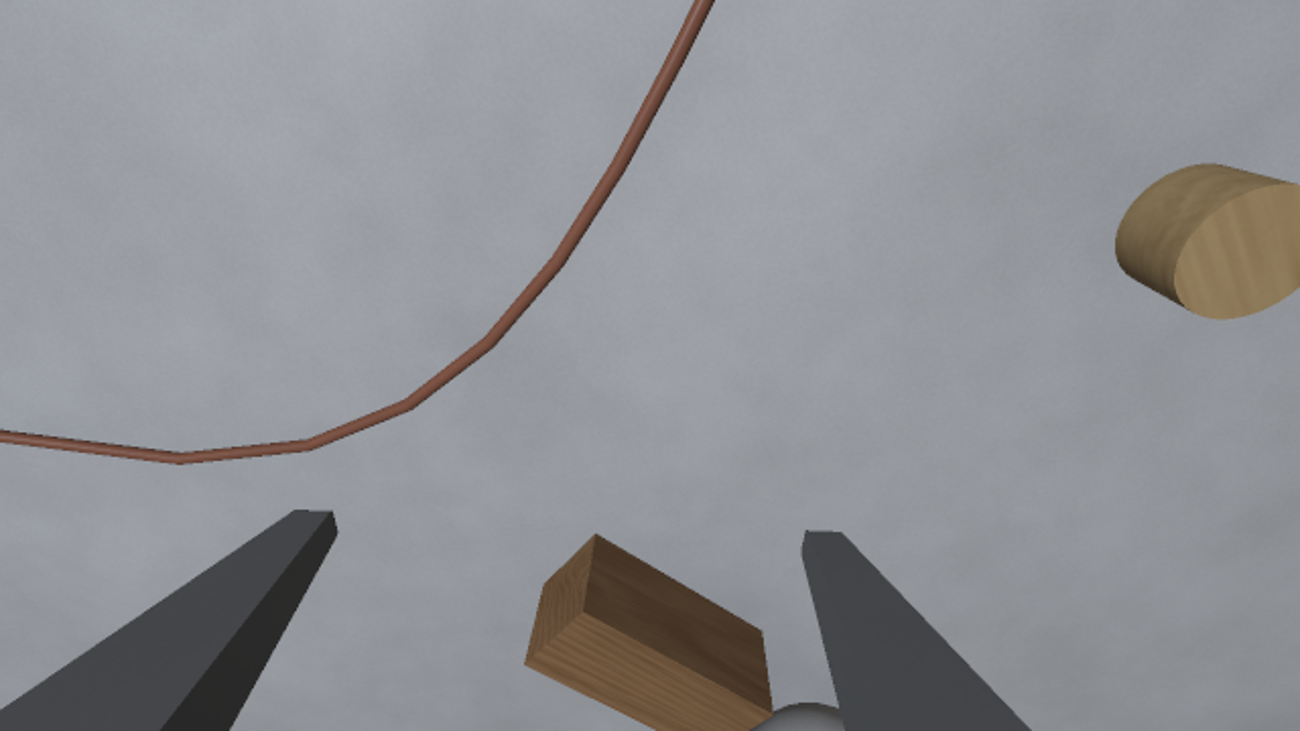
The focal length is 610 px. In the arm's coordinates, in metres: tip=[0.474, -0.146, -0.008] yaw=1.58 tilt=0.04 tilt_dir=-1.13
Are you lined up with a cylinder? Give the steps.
Cylinder: at (1213, 240)
Where the gripper would land: (608, 355)
Offset right in the image ≈ 0.124 m
Offset up in the image ≈ 0.048 m
Image right, in the arm's axes = (cos(yaw), sin(yaw)) = (cos(1.58), sin(1.58)) = (-0.009, 1.000)
Image up, in the arm's axes = (-sin(yaw), cos(yaw)) = (-1.000, -0.009)
Move = offset right × image right + offset up × image up = 0.124 × (-0.009, 1.000) + 0.048 × (-1.000, -0.009) = (-0.049, 0.124) m
New position = tip + move = (0.474, -0.146) + (-0.049, 0.124) = (0.425, -0.022) m
Distance to move = √((-0.049)² + 0.124²) = 0.133 m
Lined up (within 0.02 m)? 0.133 ≥ 0.02, so no
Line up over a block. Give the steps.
Block: at (648, 644)
Where the gripper would land: (608, 355)
Offset right in the image ≈ 0.016 m
Offset up in the image ≈ -0.078 m
Image right, in the arm's axes = (cos(yaw), sin(yaw)) = (cos(1.58), sin(1.58)) = (-0.009, 1.000)
Image up, in the arm's axes = (-sin(yaw), cos(yaw)) = (-1.000, -0.009)
Move = offset right × image right + offset up × image up = 0.016 × (-0.009, 1.000) + (-0.078) × (-1.000, -0.009) = (0.078, 0.017) m
New position = tip + move = (0.474, -0.146) + (0.078, 0.017) = (0.552, -0.129) m
Distance to move = √(0.078² + 0.017²) = 0.080 m
Already lined up (within 0.02 m)? 0.080 ≥ 0.02, so no
